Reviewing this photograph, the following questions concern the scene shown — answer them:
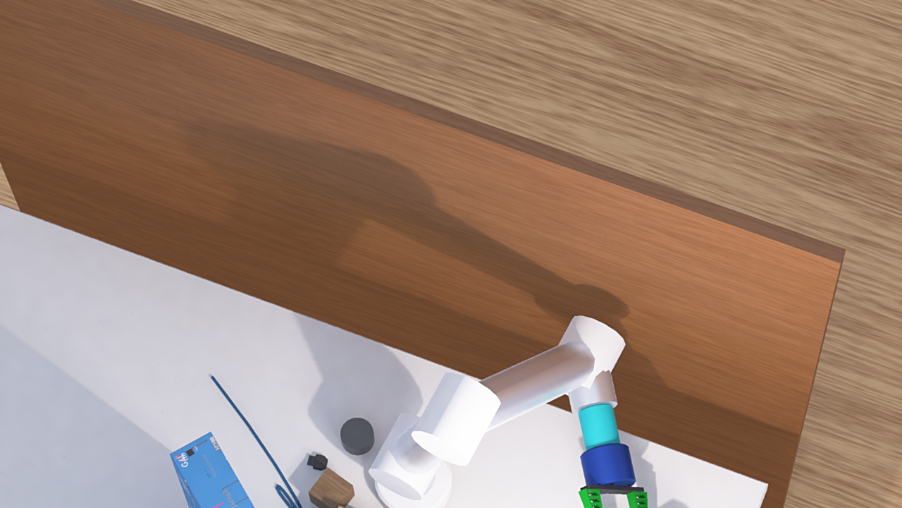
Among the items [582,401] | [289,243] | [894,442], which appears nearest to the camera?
[582,401]

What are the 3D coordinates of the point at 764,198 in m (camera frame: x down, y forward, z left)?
(-0.093, 4.986, -0.525)

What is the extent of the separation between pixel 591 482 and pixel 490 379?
24.6 centimetres

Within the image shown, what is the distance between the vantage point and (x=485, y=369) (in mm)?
4531

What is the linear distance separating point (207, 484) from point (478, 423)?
372 millimetres

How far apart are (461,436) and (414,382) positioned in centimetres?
46.4

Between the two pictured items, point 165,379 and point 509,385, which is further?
point 165,379

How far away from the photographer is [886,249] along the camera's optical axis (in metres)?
4.945

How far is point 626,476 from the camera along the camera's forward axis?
392.9cm

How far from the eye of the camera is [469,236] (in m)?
4.062

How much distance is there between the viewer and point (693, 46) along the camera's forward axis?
5099 millimetres

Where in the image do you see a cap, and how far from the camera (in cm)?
(357,436), 407.4 cm

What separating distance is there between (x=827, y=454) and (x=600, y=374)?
0.948m

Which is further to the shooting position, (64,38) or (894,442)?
(894,442)

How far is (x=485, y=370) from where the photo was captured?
14.879 ft

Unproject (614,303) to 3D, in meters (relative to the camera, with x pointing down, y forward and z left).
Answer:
(0.067, 4.076, -0.224)

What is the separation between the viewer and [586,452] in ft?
12.941

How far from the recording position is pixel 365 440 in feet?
13.358

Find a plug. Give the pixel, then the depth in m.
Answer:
[318, 462], 4.080 m
